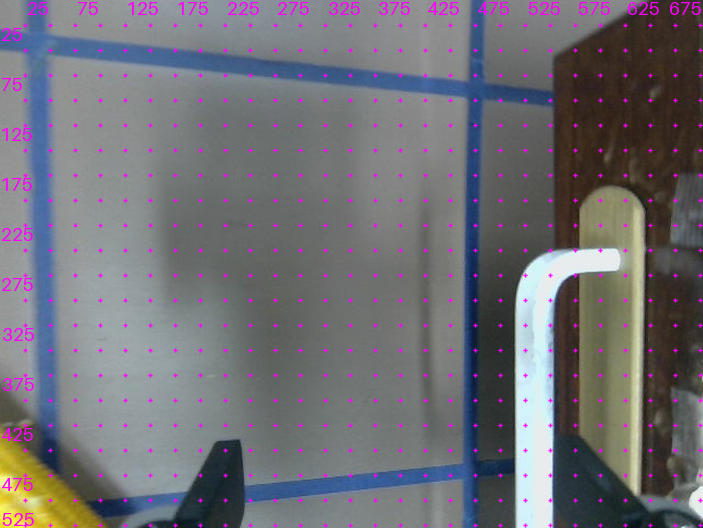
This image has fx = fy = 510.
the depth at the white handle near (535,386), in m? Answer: 0.187
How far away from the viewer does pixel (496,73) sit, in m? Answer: 0.323
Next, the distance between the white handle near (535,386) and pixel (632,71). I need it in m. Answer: 0.119
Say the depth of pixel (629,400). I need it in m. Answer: 0.180
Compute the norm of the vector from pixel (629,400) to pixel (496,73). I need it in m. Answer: 0.222
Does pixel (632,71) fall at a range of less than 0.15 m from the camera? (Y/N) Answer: N
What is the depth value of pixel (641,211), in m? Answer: 0.177
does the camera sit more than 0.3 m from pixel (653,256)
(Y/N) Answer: N
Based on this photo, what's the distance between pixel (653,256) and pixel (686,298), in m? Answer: 0.018
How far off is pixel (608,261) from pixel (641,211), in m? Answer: 0.021
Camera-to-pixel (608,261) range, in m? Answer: 0.186
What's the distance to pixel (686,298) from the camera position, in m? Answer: 0.163
